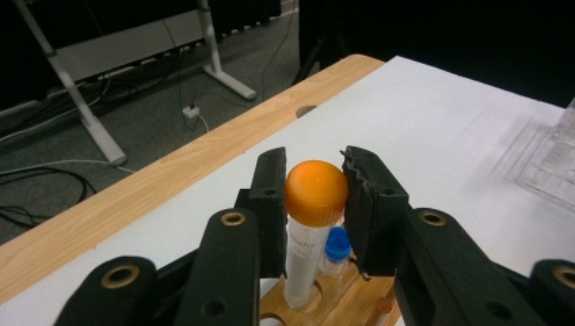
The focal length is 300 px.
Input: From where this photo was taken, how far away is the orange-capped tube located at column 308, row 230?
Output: About 9.7 centimetres from the camera.
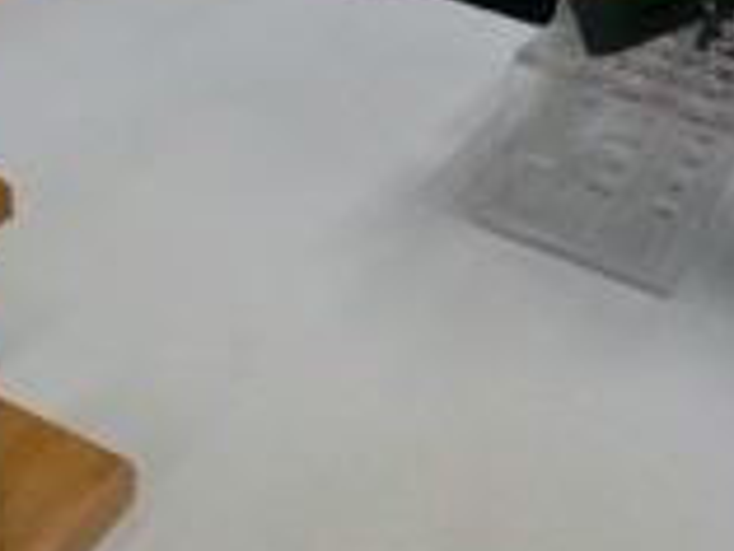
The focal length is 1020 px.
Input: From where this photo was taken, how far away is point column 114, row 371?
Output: About 30.2 centimetres from the camera.
